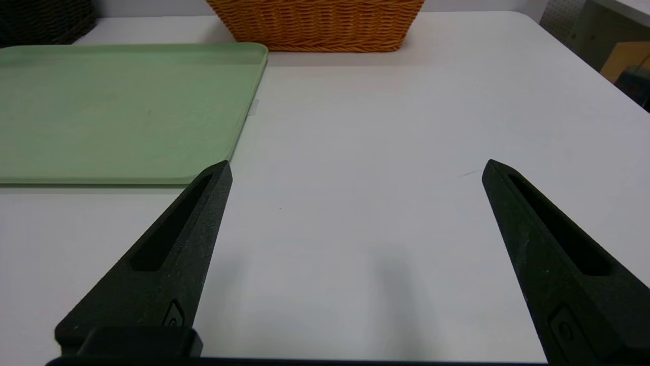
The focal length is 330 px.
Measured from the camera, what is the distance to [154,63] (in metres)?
0.42

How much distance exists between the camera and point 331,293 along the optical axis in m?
0.19

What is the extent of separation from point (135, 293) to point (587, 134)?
369mm

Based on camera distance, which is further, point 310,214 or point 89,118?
point 89,118

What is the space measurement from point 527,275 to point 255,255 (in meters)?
0.16

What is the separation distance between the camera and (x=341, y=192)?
25.3 centimetres

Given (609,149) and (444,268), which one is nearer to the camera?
(444,268)

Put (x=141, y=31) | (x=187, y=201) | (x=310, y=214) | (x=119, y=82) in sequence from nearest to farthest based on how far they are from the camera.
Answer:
(x=187, y=201)
(x=310, y=214)
(x=119, y=82)
(x=141, y=31)

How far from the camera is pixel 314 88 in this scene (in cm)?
37.1

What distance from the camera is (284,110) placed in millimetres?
339

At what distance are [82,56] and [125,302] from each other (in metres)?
0.51

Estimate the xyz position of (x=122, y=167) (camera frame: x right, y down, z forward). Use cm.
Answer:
(-17.4, -1.5, 27.7)

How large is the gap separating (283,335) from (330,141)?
0.570ft

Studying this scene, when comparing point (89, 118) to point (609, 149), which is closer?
point (609, 149)

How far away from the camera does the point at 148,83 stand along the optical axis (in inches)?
14.90

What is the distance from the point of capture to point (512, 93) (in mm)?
356

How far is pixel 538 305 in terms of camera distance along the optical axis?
83 millimetres

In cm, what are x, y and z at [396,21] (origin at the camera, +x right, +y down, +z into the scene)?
(8.3, -19.8, 39.8)

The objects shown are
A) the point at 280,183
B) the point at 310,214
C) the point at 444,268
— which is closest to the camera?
the point at 444,268

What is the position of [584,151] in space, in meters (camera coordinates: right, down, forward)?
(0.224, -0.030, 0.284)

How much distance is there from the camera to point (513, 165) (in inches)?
10.70

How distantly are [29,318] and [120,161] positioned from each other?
5.36 inches

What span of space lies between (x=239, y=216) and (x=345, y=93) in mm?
192
